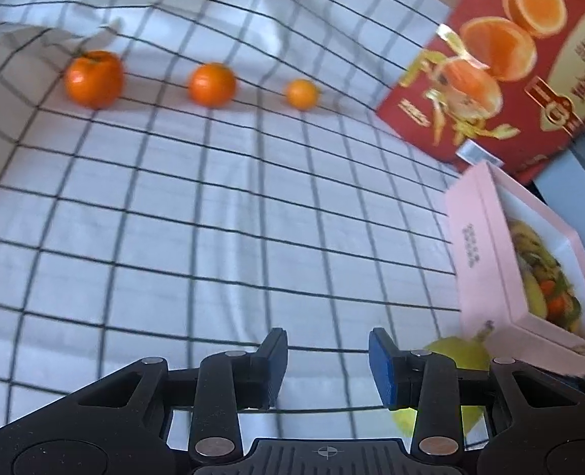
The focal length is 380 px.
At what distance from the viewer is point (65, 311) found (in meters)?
0.170

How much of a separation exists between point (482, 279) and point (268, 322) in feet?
0.610

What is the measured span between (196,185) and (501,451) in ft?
0.793

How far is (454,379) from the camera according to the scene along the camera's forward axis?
0.265 ft

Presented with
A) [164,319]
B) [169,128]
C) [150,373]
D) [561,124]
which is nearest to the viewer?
[150,373]

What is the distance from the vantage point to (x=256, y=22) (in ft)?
1.091

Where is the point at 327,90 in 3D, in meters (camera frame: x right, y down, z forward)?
(0.036, -0.163, 0.397)

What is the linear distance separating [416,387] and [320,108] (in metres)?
0.348

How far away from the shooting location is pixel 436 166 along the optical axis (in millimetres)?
435

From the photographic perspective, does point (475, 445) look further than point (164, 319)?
Yes

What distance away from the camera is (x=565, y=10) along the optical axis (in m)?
0.277

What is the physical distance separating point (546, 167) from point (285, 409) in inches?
20.49

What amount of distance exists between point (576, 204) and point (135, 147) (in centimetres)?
53.0

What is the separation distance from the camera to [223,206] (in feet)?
0.845

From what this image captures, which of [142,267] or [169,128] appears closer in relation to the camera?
[142,267]

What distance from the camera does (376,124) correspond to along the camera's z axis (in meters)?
0.428

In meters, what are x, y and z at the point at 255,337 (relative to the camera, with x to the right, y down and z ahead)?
(-0.022, 0.057, 0.211)

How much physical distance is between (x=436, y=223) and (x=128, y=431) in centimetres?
35.2

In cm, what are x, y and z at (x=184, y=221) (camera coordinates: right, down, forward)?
(-6.9, -1.0, 23.5)

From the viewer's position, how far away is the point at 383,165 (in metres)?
0.380

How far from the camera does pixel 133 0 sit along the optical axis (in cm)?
29.3

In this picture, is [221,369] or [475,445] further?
[475,445]

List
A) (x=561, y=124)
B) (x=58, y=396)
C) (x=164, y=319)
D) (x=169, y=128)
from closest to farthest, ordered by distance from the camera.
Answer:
(x=58, y=396) → (x=164, y=319) → (x=169, y=128) → (x=561, y=124)
